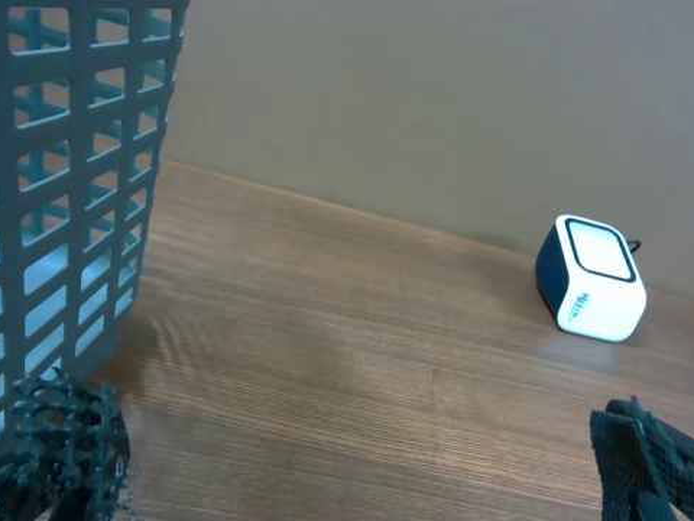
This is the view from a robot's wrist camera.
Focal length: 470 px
viewer distance to pixel x=151, y=99 = 23.4 cm.
distance from camera to pixel x=570, y=482 = 31.9 cm.
farther-by pixel x=407, y=148 vs pixel x=2, y=167 = 44.7 cm.
pixel x=91, y=290 or pixel x=425, y=497 farther away = Pixel x=425, y=497.
pixel x=166, y=484 camera range = 25.7 cm.
point-to-point distance pixel x=407, y=148–pixel x=91, y=290 = 43.6 cm.
